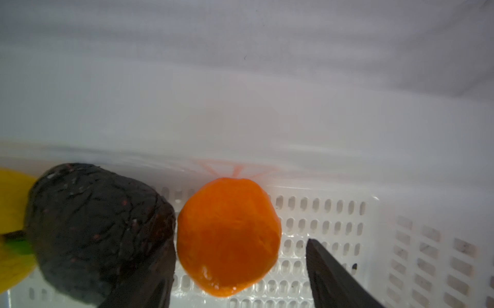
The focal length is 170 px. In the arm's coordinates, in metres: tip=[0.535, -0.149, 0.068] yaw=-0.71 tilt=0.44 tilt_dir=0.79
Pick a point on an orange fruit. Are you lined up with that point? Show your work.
Orange fruit: pixel (227, 240)
Going straight down, the gripper lands at: (241, 252)
Error right in the image ≈ -0.007 m
Error up in the image ≈ 0.010 m
Image right, in the arm's axes = (cos(yaw), sin(yaw)) = (cos(-0.71), sin(-0.71)) = (0.758, -0.652)
Image up, in the arm's axes = (-sin(yaw), cos(yaw)) = (0.652, 0.758)
Move = error right × image right + error up × image up = -0.007 × (0.758, -0.652) + 0.010 × (0.652, 0.758) = (0.001, 0.012) m
New position = tip + move = (0.535, -0.149) + (0.001, 0.012) = (0.536, -0.137) m
Length of the move = √(0.001² + 0.012²) = 0.012 m
Lined up (within 0.02 m)? 0.012 < 0.02, so yes
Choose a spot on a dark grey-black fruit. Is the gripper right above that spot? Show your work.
Dark grey-black fruit: pixel (98, 226)
Going straight down, the gripper lands at: (241, 252)
Error right in the image ≈ -0.062 m
Error up in the image ≈ 0.022 m
Image right, in the arm's axes = (cos(yaw), sin(yaw)) = (cos(-0.71), sin(-0.71)) = (0.758, -0.652)
Image up, in the arm's axes = (-sin(yaw), cos(yaw)) = (0.652, 0.758)
Move = error right × image right + error up × image up = -0.062 × (0.758, -0.652) + 0.022 × (0.652, 0.758) = (-0.033, 0.057) m
New position = tip + move = (0.535, -0.149) + (-0.033, 0.057) = (0.502, -0.092) m
Length of the move = √((-0.033)² + 0.057²) = 0.066 m
Lined up (within 0.02 m)? 0.066 ≥ 0.02, so no
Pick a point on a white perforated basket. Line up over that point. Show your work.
White perforated basket: pixel (334, 213)
Going straight down, the gripper lands at: (241, 252)
Error right in the image ≈ 0.075 m
Error up in the image ≈ 0.005 m
Image right, in the arm's axes = (cos(yaw), sin(yaw)) = (cos(-0.71), sin(-0.71)) = (0.758, -0.652)
Image up, in the arm's axes = (-sin(yaw), cos(yaw)) = (0.652, 0.758)
Move = error right × image right + error up × image up = 0.075 × (0.758, -0.652) + 0.005 × (0.652, 0.758) = (0.060, -0.045) m
New position = tip + move = (0.535, -0.149) + (0.060, -0.045) = (0.595, -0.194) m
Length of the move = √(0.060² + (-0.045)²) = 0.075 m
Already lined up (within 0.02 m)? 0.075 ≥ 0.02, so no
